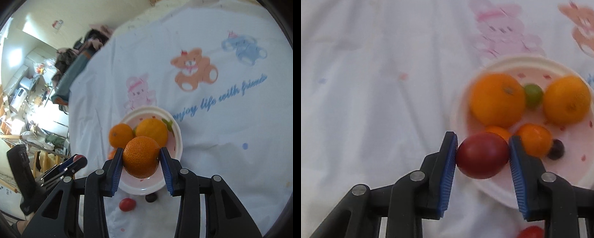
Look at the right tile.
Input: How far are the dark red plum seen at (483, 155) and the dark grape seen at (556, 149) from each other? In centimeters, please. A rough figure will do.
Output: 14 centimeters
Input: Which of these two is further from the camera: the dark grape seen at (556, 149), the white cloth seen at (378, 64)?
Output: the white cloth
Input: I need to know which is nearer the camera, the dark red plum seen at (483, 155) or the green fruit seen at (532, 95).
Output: the dark red plum
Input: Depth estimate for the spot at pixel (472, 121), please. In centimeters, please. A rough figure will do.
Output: 22 centimeters
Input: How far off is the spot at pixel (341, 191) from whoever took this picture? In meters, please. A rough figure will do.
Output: 0.19 meters
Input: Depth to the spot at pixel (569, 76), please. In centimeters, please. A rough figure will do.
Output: 19 centimeters
